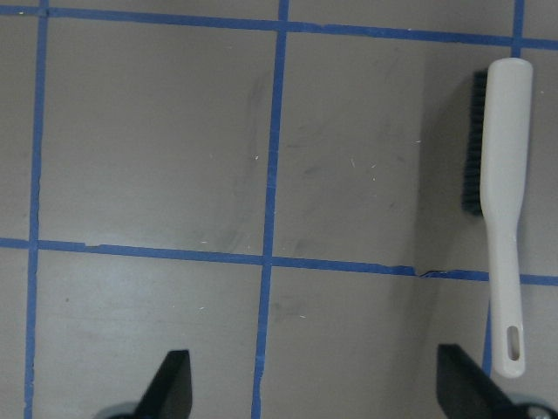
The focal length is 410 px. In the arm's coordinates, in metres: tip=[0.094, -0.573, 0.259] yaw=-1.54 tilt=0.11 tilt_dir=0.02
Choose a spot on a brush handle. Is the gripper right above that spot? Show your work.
Brush handle: at (510, 74)
Spot straight below the gripper: (295, 269)
Error right in the image ~ 0.192 m
Error up in the image ~ 0.174 m
Image right, in the arm's axes = (cos(yaw), sin(yaw)) = (cos(-1.54), sin(-1.54)) = (0.031, -1.000)
Image up, in the arm's axes = (-sin(yaw), cos(yaw)) = (1.000, 0.031)
Move = error right * image right + error up * image up = 0.192 * (0.031, -1.000) + 0.174 * (1.000, 0.031) = (0.180, -0.187) m
Goal = tip + move = (0.094, -0.573) + (0.180, -0.187) = (0.274, -0.760) m
Length of the move = sqrt(0.180**2 + (-0.187)**2) = 0.260 m
Lined up (within 0.02 m)? 0.260 >= 0.02, so no
